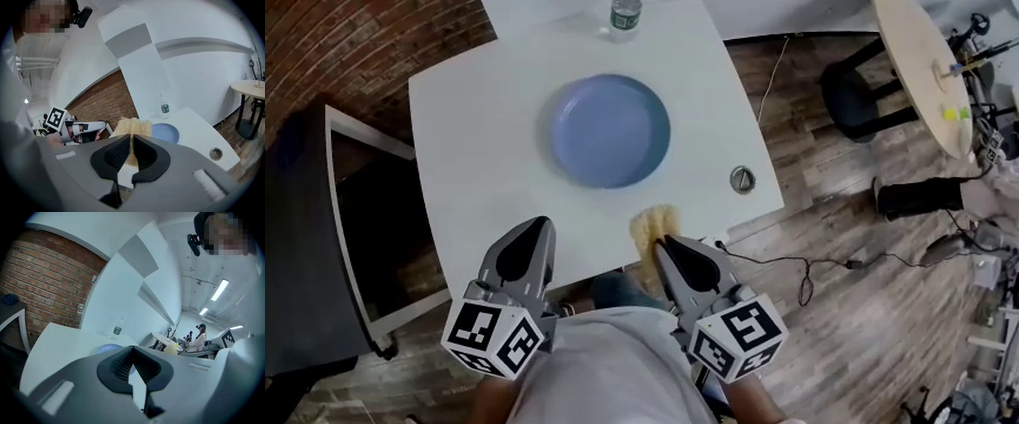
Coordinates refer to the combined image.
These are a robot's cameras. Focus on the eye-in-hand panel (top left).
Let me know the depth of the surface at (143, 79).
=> The surface at (143, 79) sits about 0.586 m away.
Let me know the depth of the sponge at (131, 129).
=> The sponge at (131, 129) sits about 0.121 m away.
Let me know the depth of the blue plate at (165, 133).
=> The blue plate at (165, 133) sits about 0.361 m away.
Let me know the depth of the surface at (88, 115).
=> The surface at (88, 115) sits about 1.262 m away.
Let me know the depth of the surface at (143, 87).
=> The surface at (143, 87) sits about 0.606 m away.
